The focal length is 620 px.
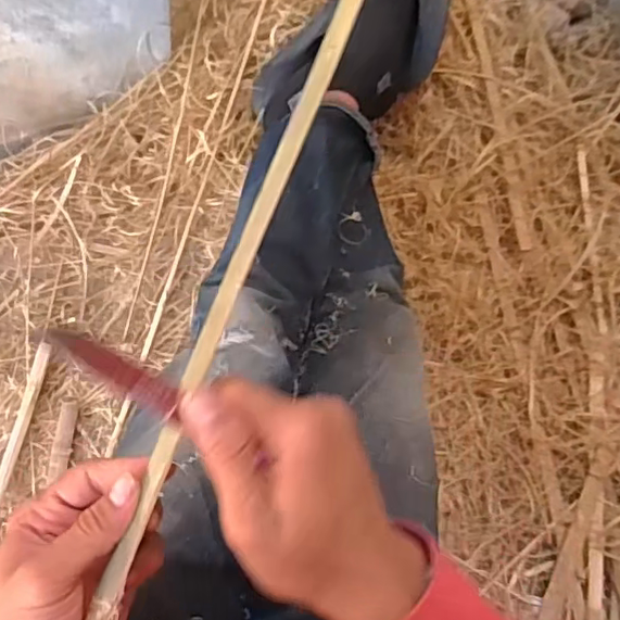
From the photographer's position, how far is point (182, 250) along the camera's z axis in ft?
2.964

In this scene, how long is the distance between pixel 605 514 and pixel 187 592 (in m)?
0.589

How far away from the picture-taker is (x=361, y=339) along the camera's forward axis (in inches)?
25.73

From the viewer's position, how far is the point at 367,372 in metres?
0.631

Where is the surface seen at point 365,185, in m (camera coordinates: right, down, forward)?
(0.056, -0.142, 0.841)

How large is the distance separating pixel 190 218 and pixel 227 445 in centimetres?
68.9

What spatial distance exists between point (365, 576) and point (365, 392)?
346 millimetres

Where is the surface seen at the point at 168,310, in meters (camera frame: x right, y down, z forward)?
(-0.206, 0.006, 0.874)

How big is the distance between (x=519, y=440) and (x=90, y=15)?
76.5 cm

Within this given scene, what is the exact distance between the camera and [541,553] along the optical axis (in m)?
0.813

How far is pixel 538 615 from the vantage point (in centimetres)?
77.9

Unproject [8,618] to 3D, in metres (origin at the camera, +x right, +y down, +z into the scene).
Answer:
(-0.134, 0.138, 0.235)

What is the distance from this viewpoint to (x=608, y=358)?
35.60 inches

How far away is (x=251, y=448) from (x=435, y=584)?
0.109m

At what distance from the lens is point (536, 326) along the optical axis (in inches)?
35.99

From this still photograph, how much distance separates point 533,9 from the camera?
3.649 feet

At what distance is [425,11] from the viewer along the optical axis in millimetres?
917

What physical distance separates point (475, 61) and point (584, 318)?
0.405m

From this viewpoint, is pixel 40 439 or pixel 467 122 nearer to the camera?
pixel 40 439
